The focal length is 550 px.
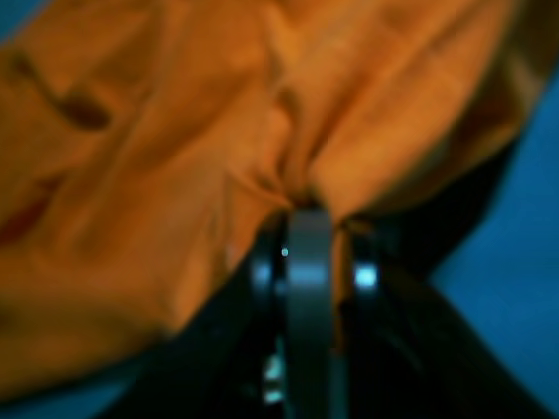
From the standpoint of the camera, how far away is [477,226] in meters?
0.174

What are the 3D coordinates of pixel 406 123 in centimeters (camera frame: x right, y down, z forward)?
(3.1, -2.0, 13.2)

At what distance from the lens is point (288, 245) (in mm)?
99

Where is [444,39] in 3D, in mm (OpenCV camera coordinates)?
(42, -43, 139)

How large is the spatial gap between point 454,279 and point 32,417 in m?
0.229

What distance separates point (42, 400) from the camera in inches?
11.14

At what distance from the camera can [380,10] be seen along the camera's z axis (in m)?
0.143

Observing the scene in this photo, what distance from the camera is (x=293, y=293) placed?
0.304ft

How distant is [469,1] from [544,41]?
0.139 ft

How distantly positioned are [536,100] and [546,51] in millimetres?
15

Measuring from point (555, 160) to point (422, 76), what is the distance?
58mm

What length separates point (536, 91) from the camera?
17.0cm

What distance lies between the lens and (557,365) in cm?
14.7

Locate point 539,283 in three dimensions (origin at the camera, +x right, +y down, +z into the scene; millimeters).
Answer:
(78, 22, 157)

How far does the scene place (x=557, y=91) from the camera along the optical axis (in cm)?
16.9

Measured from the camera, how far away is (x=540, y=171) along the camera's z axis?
166 millimetres
